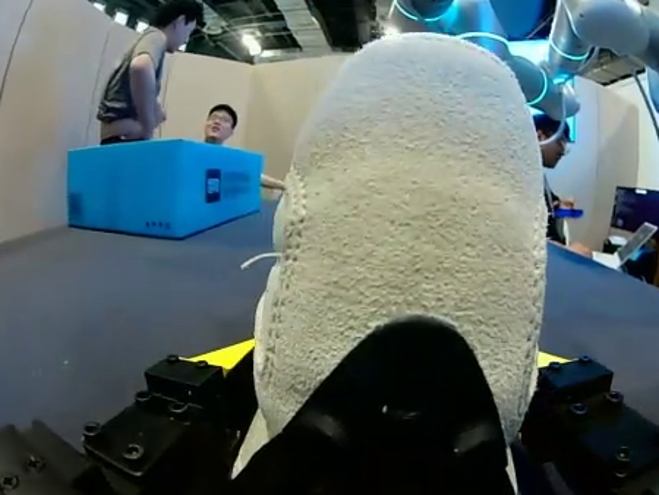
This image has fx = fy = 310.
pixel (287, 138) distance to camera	2.55 meters
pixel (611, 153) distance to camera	1.68 meters
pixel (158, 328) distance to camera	0.18 meters
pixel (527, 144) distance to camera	0.05 meters
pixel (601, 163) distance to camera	1.71 meters
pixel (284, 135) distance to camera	2.55 meters
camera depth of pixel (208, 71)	2.26 meters
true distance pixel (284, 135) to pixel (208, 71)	0.94 meters
